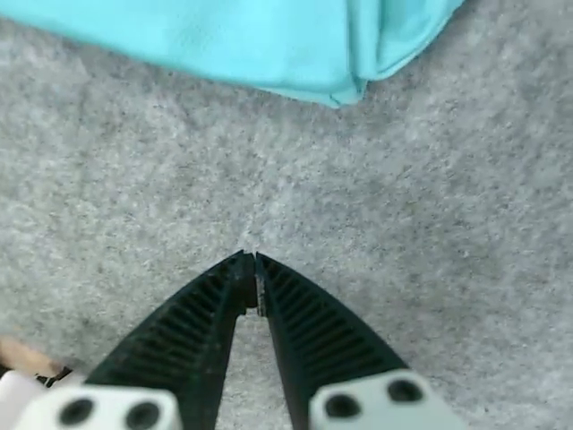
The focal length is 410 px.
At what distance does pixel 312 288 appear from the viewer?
0.370ft

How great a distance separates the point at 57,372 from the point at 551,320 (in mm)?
220

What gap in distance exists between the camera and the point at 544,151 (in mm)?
147

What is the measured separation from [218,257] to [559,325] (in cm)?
15.4

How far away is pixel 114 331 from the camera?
0.565 ft

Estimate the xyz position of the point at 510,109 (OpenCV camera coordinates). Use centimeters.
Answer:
(7.8, -3.4, 14.0)

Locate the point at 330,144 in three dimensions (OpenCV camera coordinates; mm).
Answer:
(17, -23, 143)

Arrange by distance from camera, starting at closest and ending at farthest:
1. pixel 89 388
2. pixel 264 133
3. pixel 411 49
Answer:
pixel 89 388 < pixel 411 49 < pixel 264 133

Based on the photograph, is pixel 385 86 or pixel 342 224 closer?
pixel 385 86

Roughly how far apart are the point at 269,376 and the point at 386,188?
0.338 ft

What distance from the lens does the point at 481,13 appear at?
0.417 ft

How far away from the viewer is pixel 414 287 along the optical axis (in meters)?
0.17

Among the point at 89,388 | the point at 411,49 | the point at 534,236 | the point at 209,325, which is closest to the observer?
the point at 89,388

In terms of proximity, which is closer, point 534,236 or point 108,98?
point 108,98

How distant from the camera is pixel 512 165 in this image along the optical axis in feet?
0.49

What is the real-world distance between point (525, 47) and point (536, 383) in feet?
0.52

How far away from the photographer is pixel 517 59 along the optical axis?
133 millimetres

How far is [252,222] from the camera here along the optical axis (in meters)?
0.16

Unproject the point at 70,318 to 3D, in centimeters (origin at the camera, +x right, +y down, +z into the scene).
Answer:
(-8.8, 4.5, 17.0)

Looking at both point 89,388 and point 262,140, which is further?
point 262,140

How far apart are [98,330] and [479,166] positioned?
0.540ft

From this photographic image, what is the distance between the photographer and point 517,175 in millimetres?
150
